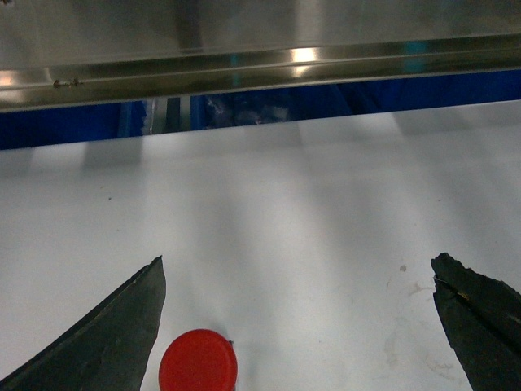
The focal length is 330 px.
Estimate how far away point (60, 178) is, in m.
0.301
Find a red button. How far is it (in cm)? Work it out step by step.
Position in the image: (198, 360)
Opposite edges: (161, 360), (236, 360)
Apparent size = 236 - 161 = 75 px
Physical size ~ 3.6 cm
Distance = focal length * physical size / apparent size = 330 * 3.6 / 75 = 15.8 cm
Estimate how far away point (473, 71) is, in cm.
26.4
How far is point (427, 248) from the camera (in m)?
0.273
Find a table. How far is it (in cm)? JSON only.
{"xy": [308, 212], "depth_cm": 28.9}
